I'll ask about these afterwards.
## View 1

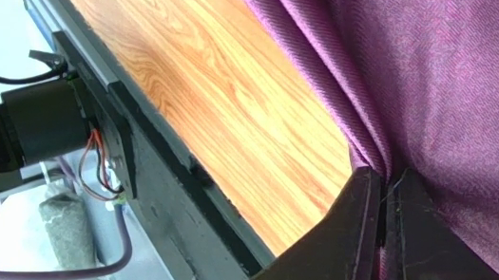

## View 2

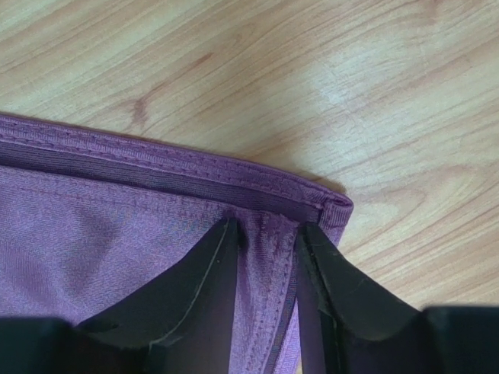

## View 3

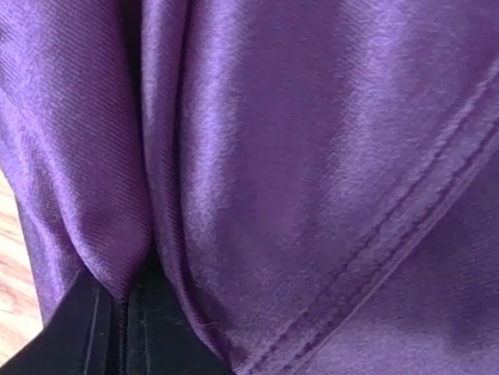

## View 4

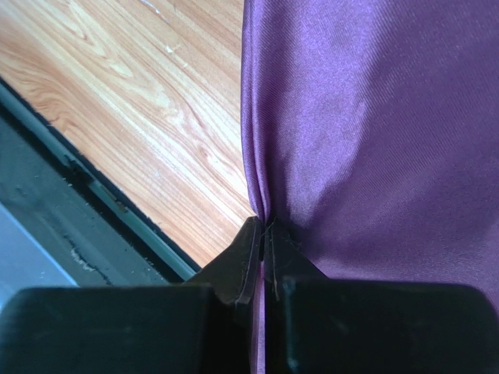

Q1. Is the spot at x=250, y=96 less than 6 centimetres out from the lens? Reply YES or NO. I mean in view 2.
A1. NO

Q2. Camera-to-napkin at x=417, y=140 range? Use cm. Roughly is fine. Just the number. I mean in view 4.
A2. 10

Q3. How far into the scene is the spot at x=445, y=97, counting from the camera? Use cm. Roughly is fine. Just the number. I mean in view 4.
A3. 9

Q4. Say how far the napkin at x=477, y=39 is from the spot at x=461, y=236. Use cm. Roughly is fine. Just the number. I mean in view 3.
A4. 3

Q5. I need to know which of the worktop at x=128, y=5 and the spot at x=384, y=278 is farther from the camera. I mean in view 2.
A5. spot at x=384, y=278

